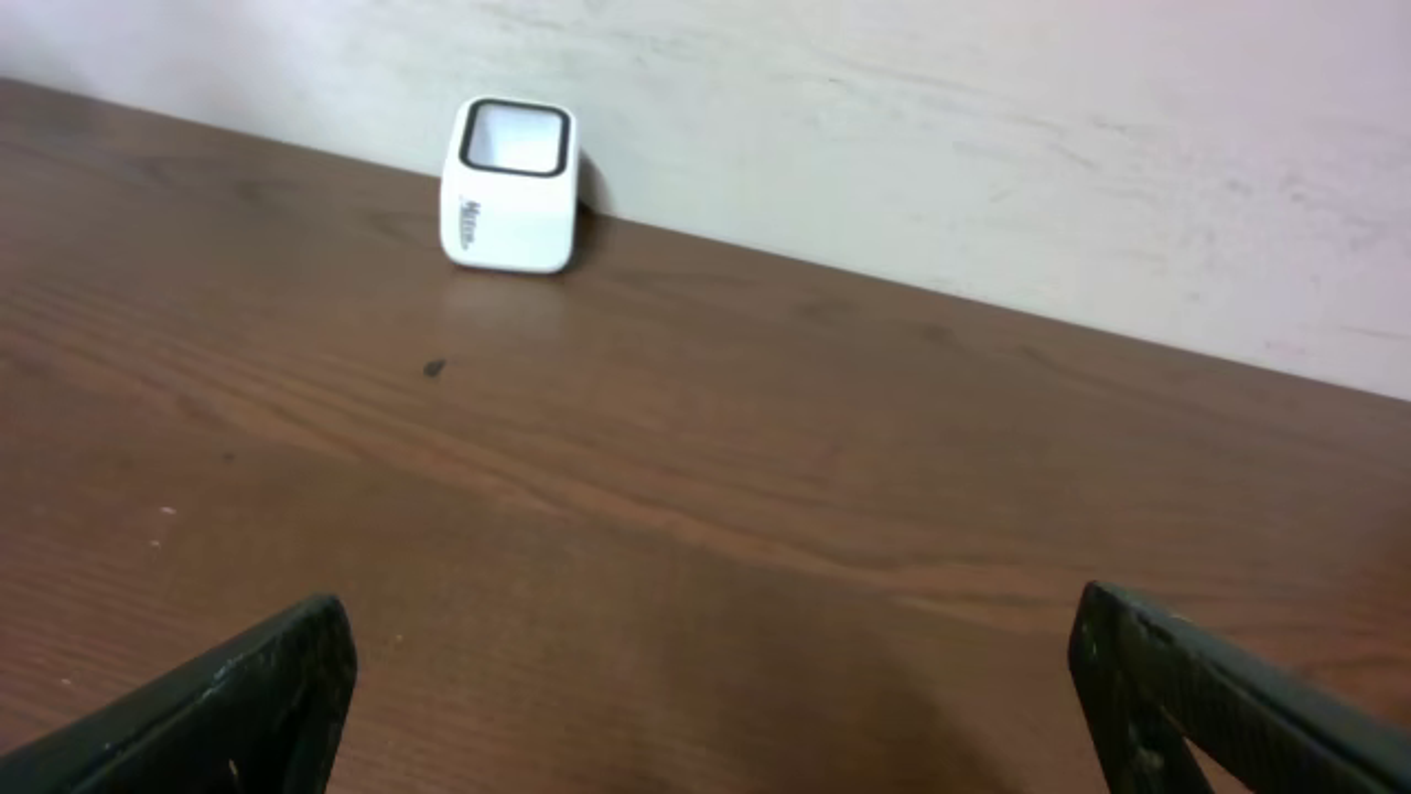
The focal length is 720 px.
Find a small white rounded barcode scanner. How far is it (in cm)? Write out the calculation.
Location: (512, 155)
Opposite edges: (441, 178), (575, 191)
Apparent size = √((575 − 441)² + (191 − 178)²) = 135 px
Actual size ≈ 8.6 cm
Depth = focal length × actual size / apparent size = 720 × 8.6 / 135 = 45.9 cm
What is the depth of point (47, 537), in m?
0.266
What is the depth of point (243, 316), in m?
0.401
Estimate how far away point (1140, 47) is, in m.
0.464
